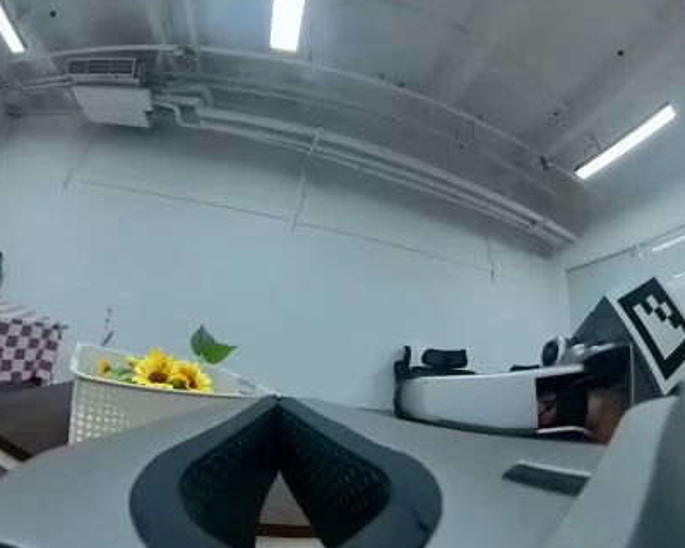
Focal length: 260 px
the spot at pixel (x=488, y=297) depth value = 2.9 metres
farther item, the basket vs the spot at pixel (x=235, y=209) = The spot at pixel (x=235, y=209)
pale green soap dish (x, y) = Not in the image
